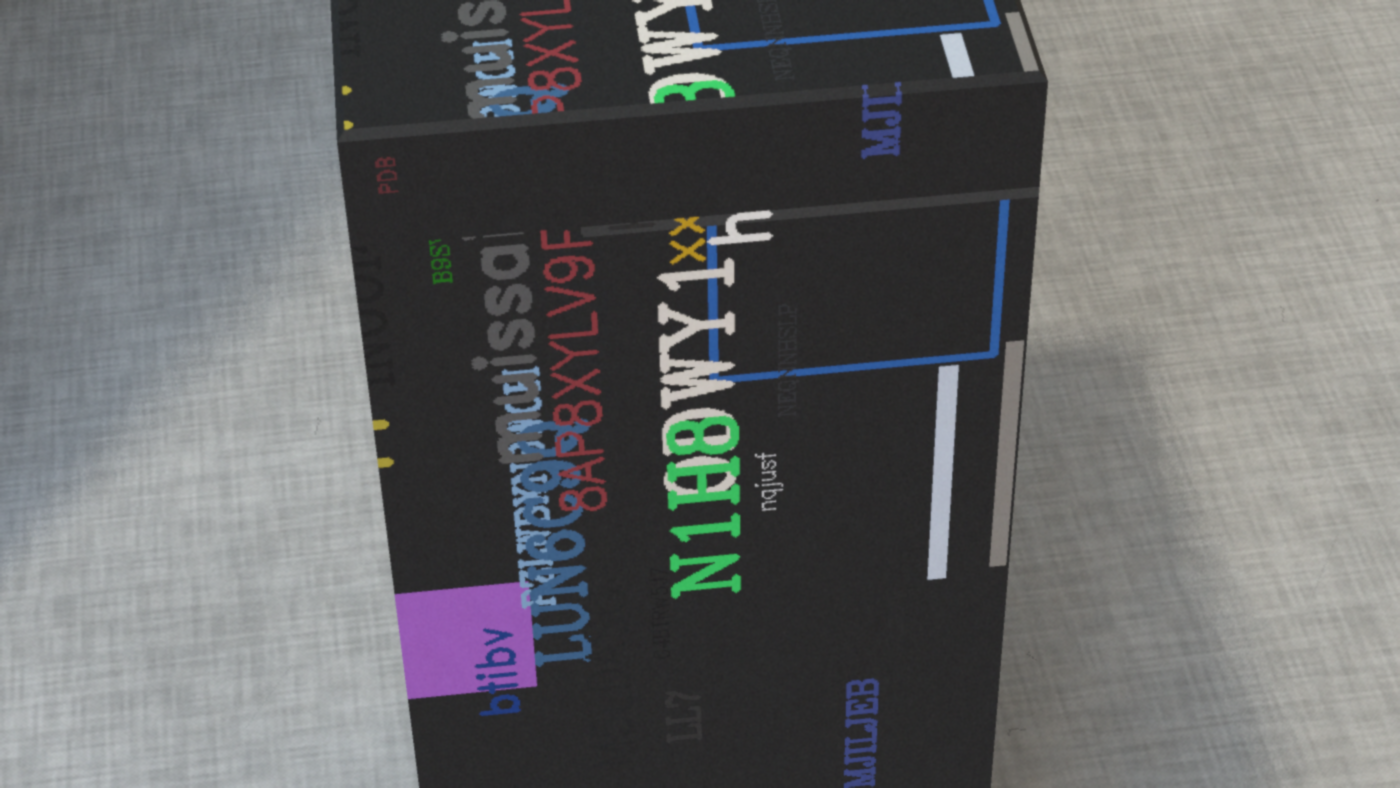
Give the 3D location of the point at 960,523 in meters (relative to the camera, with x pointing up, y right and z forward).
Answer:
(-0.014, 0.028, 0.312)

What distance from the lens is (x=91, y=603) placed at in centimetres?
47.4

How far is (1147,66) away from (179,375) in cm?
19.8

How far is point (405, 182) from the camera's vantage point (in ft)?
0.891

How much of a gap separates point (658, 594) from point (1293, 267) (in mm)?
247

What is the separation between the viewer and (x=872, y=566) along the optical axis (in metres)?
0.315

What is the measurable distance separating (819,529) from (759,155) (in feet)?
0.168

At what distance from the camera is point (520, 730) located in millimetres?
326

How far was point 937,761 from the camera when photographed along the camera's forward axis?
33.8 centimetres

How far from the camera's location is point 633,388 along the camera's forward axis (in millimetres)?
293

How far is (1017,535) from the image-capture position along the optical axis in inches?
18.97

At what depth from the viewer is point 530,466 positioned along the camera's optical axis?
29.8 cm

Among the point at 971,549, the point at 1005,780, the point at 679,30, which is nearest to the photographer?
the point at 679,30

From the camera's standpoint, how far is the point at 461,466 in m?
0.297

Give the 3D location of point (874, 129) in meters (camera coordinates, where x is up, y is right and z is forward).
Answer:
(0.025, 0.016, 0.274)

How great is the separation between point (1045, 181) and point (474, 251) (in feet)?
0.934

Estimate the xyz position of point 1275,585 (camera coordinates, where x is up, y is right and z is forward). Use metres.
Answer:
(-0.031, 0.093, 0.473)

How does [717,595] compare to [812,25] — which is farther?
[717,595]

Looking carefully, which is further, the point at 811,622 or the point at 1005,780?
the point at 1005,780

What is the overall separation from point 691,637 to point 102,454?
20.7 cm

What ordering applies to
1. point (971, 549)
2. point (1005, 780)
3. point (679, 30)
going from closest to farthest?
1. point (679, 30)
2. point (971, 549)
3. point (1005, 780)

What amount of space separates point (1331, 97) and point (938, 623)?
27.4cm
